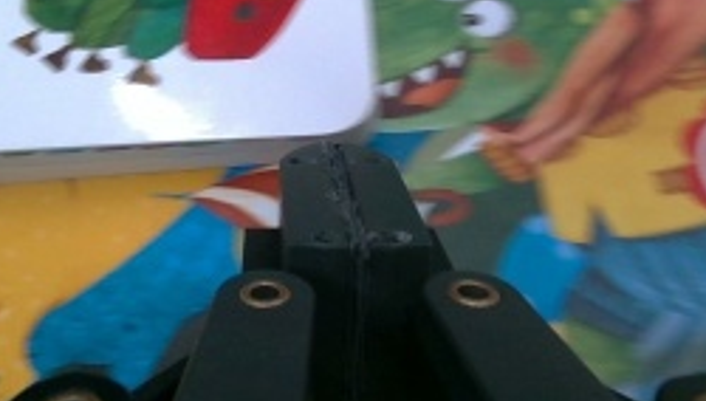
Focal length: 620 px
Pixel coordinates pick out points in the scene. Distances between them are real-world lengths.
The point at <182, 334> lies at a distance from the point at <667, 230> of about 8.7 cm.
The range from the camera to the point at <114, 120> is 11.6 cm.
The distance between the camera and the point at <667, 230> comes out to 11.4 cm.
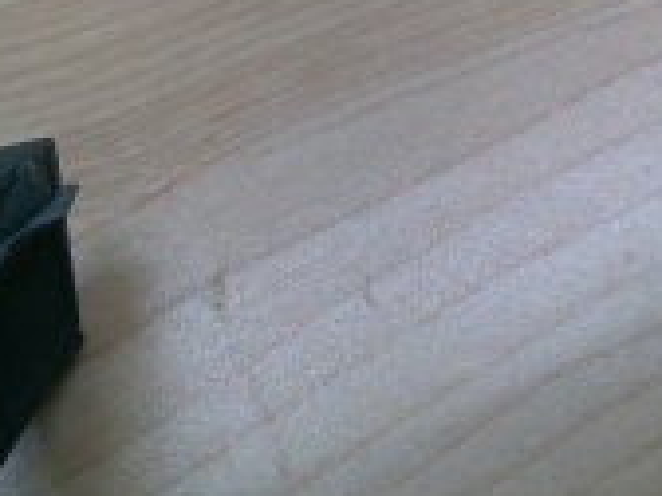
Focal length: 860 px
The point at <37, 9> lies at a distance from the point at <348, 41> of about 4.3 cm.
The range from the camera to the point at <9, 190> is 8.0 cm.
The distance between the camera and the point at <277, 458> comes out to 9.5 cm.
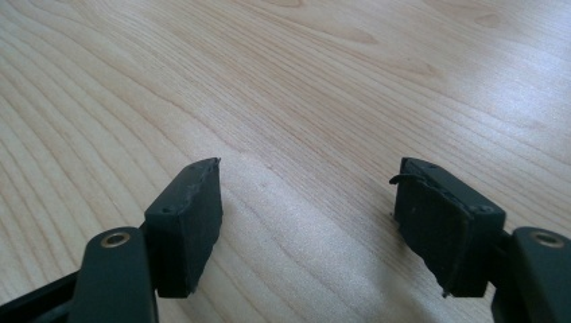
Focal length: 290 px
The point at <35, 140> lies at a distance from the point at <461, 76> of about 19.6 cm.
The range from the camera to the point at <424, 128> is 12.6 cm.
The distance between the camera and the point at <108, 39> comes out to 15.7 cm.
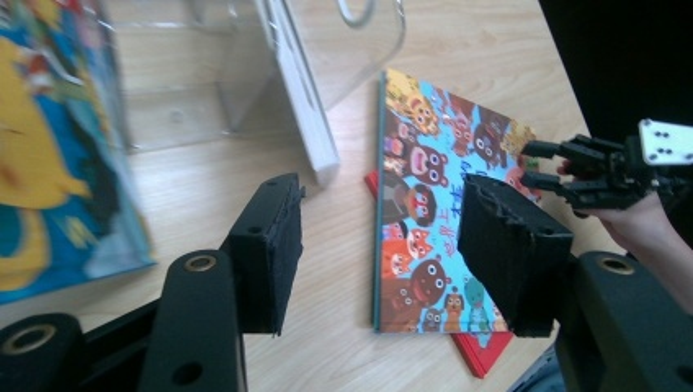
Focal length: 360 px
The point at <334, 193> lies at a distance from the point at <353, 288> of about 9.0 cm.
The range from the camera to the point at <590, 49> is 109.9 cm.
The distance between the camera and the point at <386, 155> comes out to 35.2 cm.
